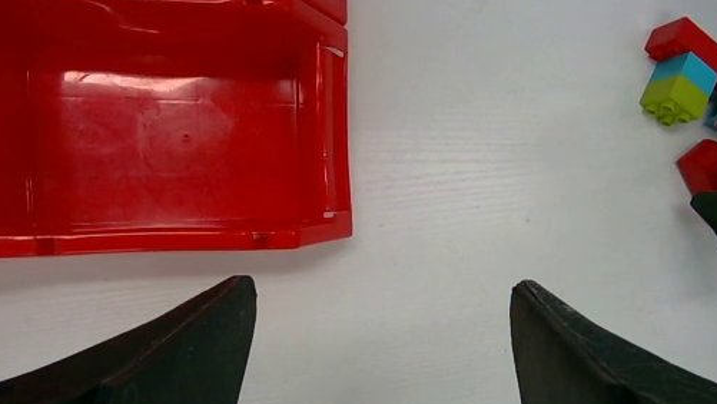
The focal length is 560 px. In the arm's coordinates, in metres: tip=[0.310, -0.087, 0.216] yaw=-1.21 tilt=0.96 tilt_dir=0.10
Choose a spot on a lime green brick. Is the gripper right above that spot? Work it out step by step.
Lime green brick: at (673, 99)
Where the gripper would land: (277, 262)
Gap right in the image ≈ 0.266 m
Gap up in the image ≈ 0.113 m
Image right, in the arm's axes = (cos(yaw), sin(yaw)) = (cos(-1.21), sin(-1.21)) = (0.353, -0.936)
Image up, in the arm's axes = (-sin(yaw), cos(yaw)) = (0.936, 0.353)
Move = gap right × image right + gap up × image up = 0.266 × (0.353, -0.936) + 0.113 × (0.936, 0.353) = (0.200, -0.209) m
New position = tip + move = (0.310, -0.087) + (0.200, -0.209) = (0.510, -0.296) m
Distance to move = √(0.200² + (-0.209)²) = 0.289 m
Lined up (within 0.02 m)? 0.289 ≥ 0.02, so no
